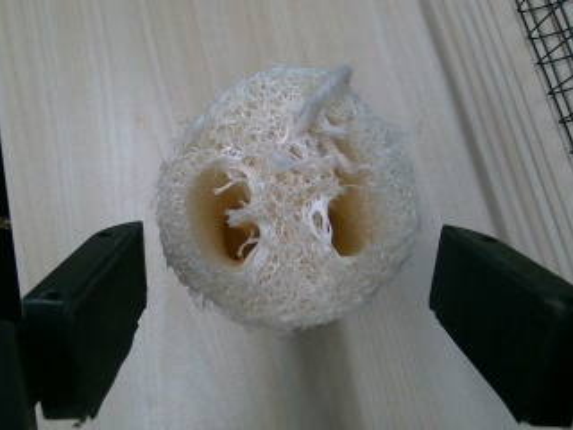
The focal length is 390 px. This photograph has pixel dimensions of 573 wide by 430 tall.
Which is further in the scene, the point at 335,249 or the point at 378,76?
the point at 378,76

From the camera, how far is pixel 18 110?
0.178 metres

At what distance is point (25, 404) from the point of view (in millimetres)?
46

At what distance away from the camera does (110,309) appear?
7.3 cm

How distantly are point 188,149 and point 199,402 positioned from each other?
11.5 cm

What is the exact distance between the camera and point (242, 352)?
162 mm

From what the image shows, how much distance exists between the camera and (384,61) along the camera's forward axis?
7.08 inches

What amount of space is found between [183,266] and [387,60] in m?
0.140

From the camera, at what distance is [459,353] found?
0.161 m

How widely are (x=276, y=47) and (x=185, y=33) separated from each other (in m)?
0.045

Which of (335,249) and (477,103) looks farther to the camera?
(477,103)

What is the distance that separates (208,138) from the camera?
95mm

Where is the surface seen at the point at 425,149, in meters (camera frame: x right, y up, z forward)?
(0.059, 0.028, 0.174)

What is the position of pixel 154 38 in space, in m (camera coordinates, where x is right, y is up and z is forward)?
(-0.064, 0.086, 0.184)

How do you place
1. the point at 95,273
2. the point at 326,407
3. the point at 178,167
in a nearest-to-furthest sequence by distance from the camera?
the point at 95,273 → the point at 178,167 → the point at 326,407

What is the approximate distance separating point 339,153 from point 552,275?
4.8cm

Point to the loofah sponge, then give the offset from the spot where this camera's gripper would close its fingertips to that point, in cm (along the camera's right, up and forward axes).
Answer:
[287, 196], offset (0.2, 1.1, -2.2)

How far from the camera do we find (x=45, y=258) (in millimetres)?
168
